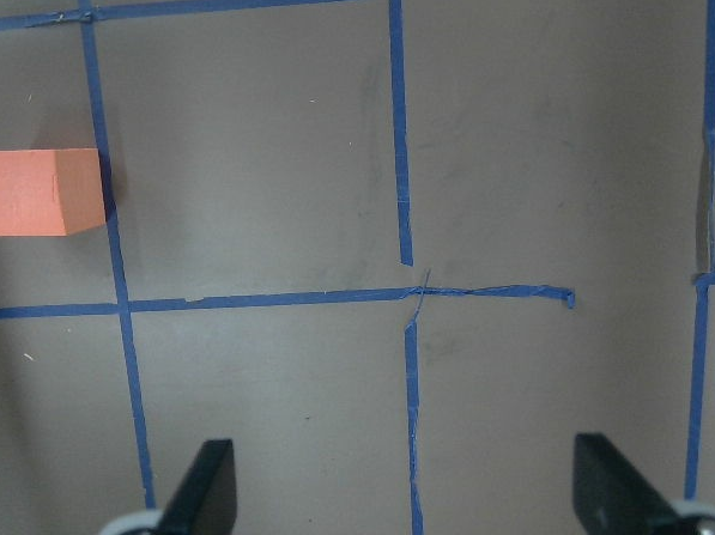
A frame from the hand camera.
(1) depth from camera for the orange block
[inches]
Solution: Looks like 15.8 in.
(2) From the wrist camera, does the orange block show up left or right of the gripper?
Solution: Looks like left.
